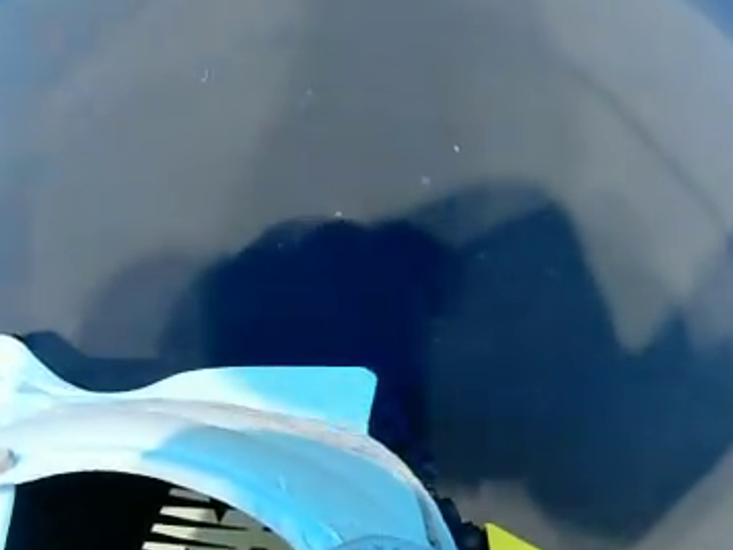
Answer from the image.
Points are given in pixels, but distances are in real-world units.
The direct distance between the spot at 377,101 and the spot at 589,211 works out to 10 cm.
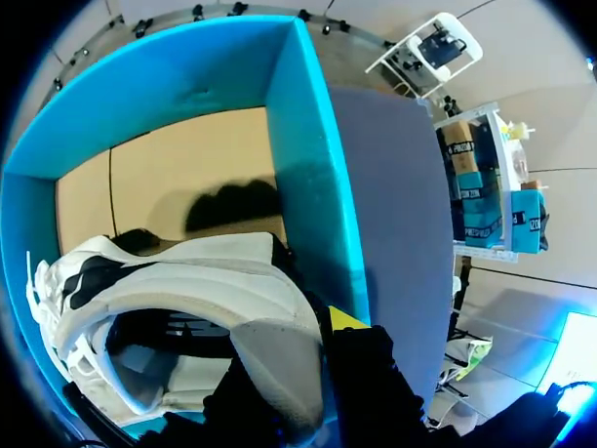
The direct distance between the spot at 447,249 and the spot at 214,186 works out to 40 cm.
